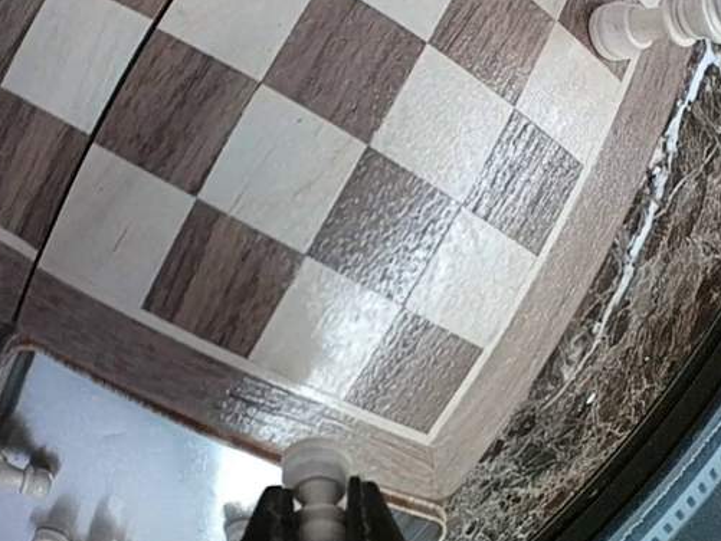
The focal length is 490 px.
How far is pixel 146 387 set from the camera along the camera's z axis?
4.62 inches

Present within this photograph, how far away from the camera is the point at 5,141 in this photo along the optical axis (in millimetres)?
93

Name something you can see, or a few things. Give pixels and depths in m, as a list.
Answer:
- grey tray [135,442]: 0.145 m

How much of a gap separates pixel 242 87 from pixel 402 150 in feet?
0.136

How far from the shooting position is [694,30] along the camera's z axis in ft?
0.303

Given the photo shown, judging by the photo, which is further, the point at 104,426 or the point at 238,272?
the point at 104,426

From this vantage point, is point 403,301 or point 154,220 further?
point 403,301

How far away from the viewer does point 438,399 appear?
0.459ft

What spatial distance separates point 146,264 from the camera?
4.32 inches

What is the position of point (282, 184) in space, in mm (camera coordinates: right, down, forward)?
(-18, -20, 113)

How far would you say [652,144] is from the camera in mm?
140

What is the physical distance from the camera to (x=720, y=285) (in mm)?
200

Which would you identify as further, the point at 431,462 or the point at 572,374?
the point at 572,374

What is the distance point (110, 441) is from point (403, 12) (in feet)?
0.511

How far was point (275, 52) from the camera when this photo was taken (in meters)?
0.105

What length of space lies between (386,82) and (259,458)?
123 millimetres

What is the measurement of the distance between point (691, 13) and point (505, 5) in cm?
5.0

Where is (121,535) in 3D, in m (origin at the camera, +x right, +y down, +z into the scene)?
(-0.087, 0.103, 0.154)
